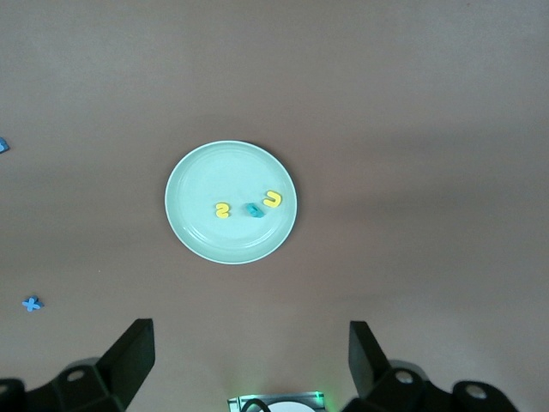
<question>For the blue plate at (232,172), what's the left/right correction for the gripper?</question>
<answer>2.1 in left</answer>
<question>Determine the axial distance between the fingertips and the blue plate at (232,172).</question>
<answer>13.8 in</answer>
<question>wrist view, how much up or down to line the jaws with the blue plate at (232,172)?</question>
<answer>2.9 in up</answer>
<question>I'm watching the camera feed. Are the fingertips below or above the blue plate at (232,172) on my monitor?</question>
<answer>below</answer>
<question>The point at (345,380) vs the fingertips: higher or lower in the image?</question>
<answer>lower</answer>
